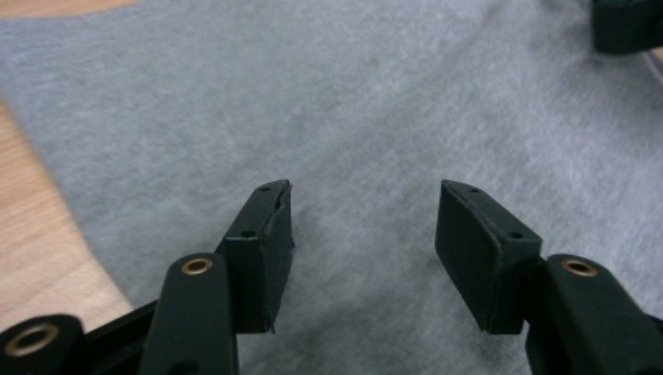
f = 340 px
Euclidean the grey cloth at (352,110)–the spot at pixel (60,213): 117 mm
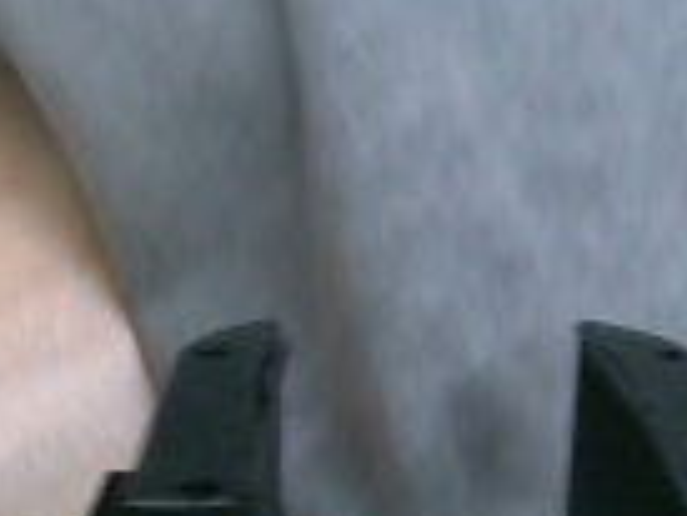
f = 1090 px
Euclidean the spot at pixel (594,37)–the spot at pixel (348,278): 66 mm
